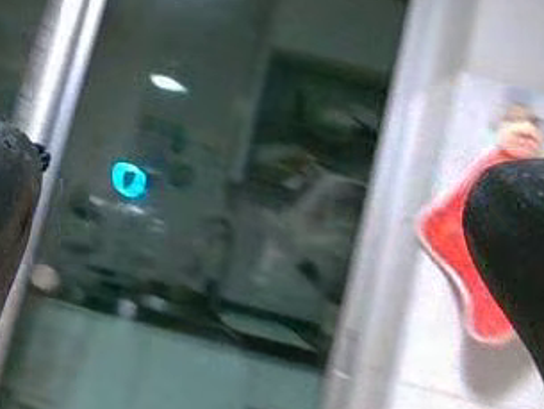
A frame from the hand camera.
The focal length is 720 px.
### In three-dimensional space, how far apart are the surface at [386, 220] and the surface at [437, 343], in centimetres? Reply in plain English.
The real-world distance between the surface at [386, 220] and the surface at [437, 343] is approximately 20.3 centimetres.

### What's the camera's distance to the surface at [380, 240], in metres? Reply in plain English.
Measured from the camera, the surface at [380, 240] is 1.180 metres away.

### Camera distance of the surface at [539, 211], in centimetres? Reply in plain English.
From where the picture was taken, the surface at [539, 211] is about 8.9 centimetres away.

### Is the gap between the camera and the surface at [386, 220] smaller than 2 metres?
yes

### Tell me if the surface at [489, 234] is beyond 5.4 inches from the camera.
no

